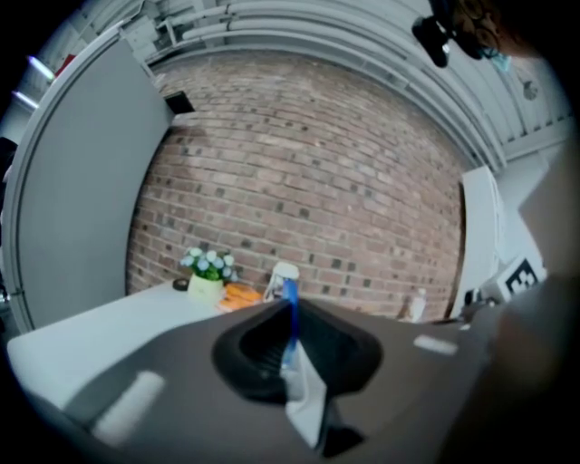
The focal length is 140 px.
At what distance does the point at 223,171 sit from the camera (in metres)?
0.52

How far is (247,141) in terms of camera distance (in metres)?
0.53

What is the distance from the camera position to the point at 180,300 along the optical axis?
0.34 metres

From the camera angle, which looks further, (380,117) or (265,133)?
(380,117)

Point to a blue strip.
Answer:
(294,314)

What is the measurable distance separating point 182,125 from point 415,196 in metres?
1.35

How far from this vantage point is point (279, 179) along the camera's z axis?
537 millimetres

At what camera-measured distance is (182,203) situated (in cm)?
49.5

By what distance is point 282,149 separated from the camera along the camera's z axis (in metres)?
0.55

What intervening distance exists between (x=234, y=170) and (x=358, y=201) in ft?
1.81

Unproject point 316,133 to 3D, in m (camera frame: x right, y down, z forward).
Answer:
(0.125, -0.470, 0.565)

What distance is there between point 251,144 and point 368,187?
568 millimetres

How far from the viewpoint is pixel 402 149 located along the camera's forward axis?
618mm

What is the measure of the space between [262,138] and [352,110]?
1.880 ft

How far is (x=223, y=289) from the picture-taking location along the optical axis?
1.366 ft

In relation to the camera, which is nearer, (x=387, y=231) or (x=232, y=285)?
(x=232, y=285)

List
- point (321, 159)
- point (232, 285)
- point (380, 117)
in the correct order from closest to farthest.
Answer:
point (232, 285), point (321, 159), point (380, 117)

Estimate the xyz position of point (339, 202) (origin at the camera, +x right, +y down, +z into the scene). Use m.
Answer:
(0.208, -0.125, 0.556)
